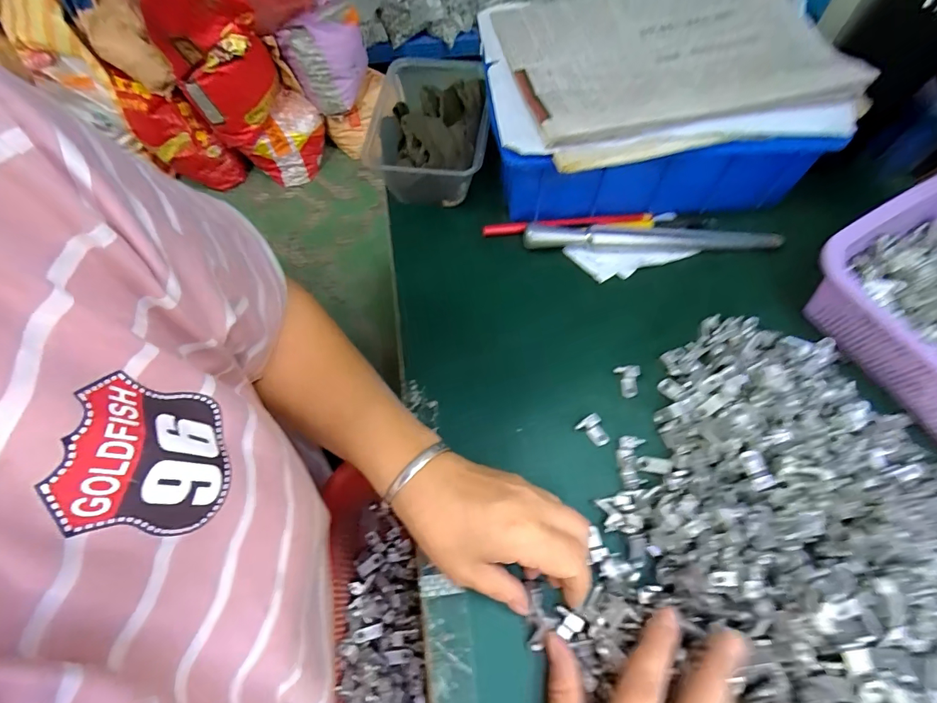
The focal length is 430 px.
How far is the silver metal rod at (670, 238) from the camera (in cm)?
40.6
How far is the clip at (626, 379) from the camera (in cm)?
35.0
